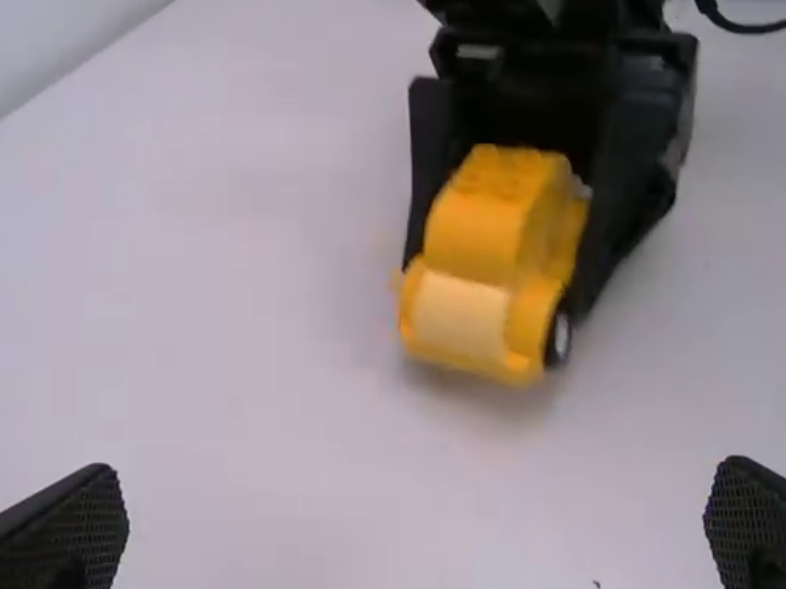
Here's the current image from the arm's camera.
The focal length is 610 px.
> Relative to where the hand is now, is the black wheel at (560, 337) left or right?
right
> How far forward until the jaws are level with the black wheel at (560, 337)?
approximately 0.108 metres
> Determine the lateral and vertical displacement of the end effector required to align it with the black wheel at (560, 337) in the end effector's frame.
0.050 metres to the right, then 0.039 metres down
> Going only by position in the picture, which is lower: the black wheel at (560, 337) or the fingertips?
the fingertips
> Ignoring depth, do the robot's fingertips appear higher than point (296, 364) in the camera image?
no
